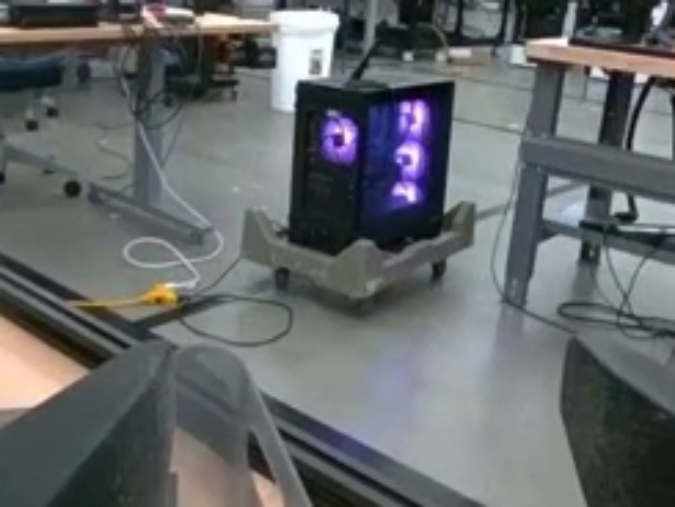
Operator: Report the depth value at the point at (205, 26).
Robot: Looks like 3.204 m.
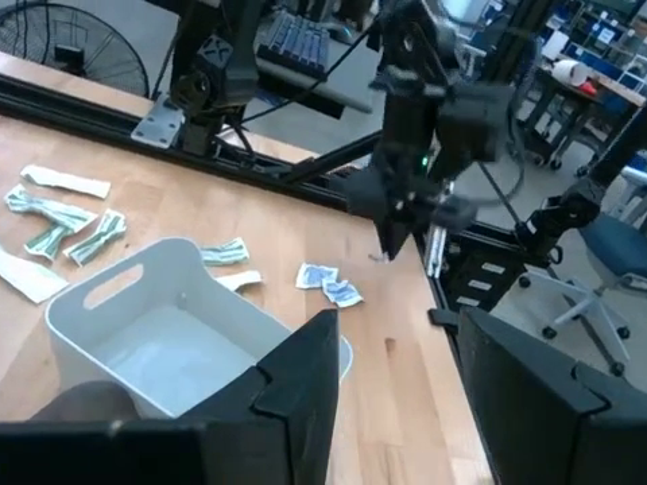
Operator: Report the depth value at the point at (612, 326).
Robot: Looks like 2.097 m.
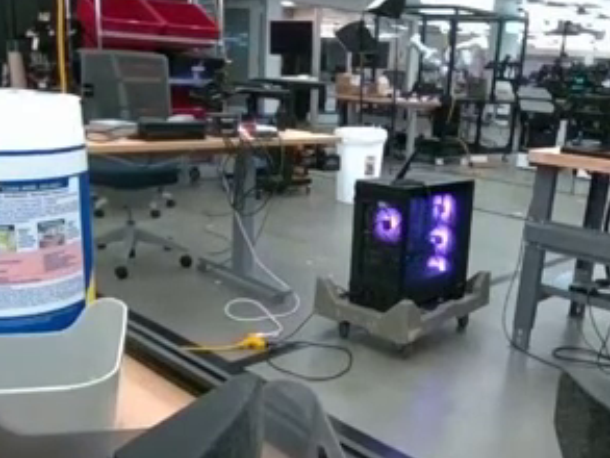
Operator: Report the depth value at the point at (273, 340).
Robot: Looks like 2.769 m.
